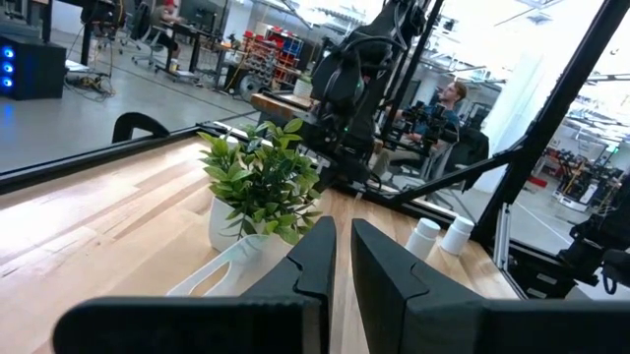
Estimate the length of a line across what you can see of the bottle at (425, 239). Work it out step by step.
True size: about 3.9 cm
Endpoints: (412, 233), (433, 243)
Size in the image = sqrt((433 - 412)^2 + (243 - 233)^2) = 23 px
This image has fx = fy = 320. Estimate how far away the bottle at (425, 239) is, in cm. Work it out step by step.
Depth = focal length * true size / size in the image = 320 * 3.9 / 23 = 54.3 cm
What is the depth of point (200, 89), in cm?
480.8
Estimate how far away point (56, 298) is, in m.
0.265
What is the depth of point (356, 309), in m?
0.384
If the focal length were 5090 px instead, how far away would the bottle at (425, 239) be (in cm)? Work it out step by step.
Depth = focal length * true size / size in the image = 5090 * 3.9 / 23 = 863.1 cm
